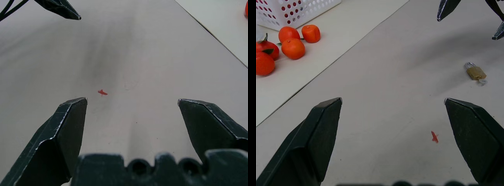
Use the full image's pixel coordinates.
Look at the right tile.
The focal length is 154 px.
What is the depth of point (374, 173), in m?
0.159
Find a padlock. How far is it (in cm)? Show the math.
Location: (475, 72)
Endpoints: (465, 63), (483, 80)
Apparent size = √((483 − 465)² + (80 − 63)²) = 25 px
True size ≈ 4.3 cm
Distance = focal length × true size / apparent size = 154 × 4.3 / 25 = 26.5 cm
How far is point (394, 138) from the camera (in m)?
0.185
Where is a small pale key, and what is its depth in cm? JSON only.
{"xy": [483, 81], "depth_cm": 23.9}
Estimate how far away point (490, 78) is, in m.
0.244
